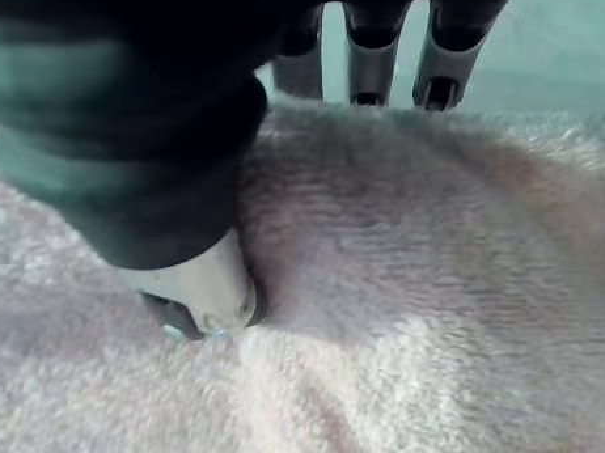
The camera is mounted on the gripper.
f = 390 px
Please report the distance between the lens and the surface at (144, 265).
approx. 78 mm
As seen in the photo, which lies farther from the camera: the surface at (24, 190) or the surface at (7, 413)?
the surface at (7, 413)
Would the surface at (83, 212) be farther from the viewpoint than the surface at (579, 434)? Return a boolean.
false
Which of the surface at (106, 199) and the surface at (49, 313) is the camera farther from?
the surface at (49, 313)
What's the as-the-crow-flies distance from the surface at (106, 199) to the surface at (49, 313)?
approx. 99 mm
